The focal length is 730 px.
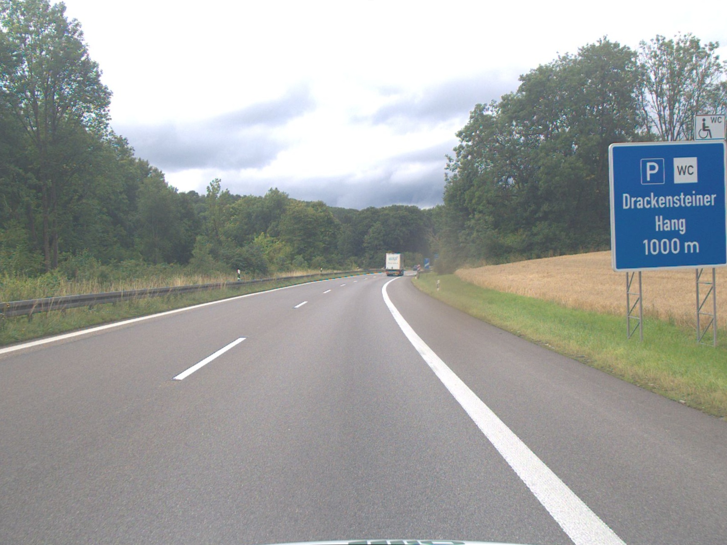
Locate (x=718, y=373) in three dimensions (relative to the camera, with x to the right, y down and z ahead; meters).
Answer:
(4.78, 1.29, 9.85)

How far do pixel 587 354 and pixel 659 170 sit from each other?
6567 millimetres

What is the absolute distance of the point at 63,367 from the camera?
11.2 meters

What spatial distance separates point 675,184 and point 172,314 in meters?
15.3

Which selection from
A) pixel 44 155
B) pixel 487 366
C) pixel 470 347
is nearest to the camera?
pixel 487 366

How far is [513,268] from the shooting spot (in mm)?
67646

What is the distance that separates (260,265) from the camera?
6270 cm

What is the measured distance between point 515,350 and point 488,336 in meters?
2.93

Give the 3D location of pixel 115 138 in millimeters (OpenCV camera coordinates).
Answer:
(-20362, -10526, 60327)

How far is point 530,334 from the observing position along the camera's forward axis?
17742mm

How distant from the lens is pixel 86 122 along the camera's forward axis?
2343 inches

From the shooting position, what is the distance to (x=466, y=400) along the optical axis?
8837mm

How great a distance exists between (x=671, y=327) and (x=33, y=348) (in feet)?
56.7

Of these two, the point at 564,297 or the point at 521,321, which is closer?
the point at 521,321

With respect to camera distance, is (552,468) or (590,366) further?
(590,366)

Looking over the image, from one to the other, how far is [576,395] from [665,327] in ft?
47.3

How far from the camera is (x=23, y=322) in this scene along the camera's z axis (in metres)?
15.8

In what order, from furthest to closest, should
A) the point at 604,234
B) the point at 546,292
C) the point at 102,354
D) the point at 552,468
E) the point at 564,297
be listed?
1. the point at 546,292
2. the point at 564,297
3. the point at 604,234
4. the point at 102,354
5. the point at 552,468

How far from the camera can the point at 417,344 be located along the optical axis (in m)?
15.5

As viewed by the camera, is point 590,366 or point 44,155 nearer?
point 590,366

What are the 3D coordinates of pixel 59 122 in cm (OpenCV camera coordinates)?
(-2453, -1152, 5930)

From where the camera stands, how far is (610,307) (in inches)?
1174

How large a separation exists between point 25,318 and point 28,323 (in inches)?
42.7
